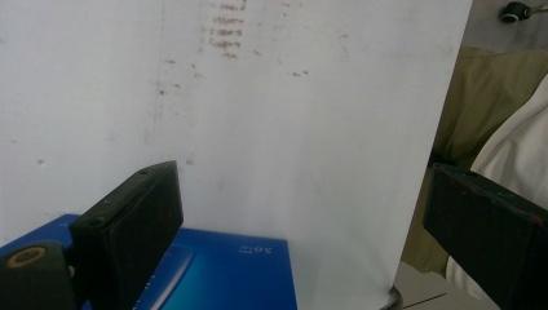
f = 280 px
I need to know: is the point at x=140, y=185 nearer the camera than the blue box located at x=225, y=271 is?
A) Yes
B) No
A)
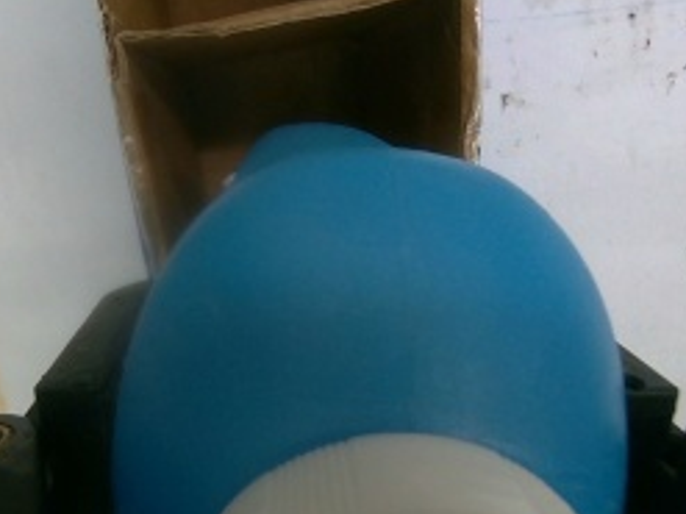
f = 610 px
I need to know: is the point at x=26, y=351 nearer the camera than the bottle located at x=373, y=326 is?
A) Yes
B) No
B)
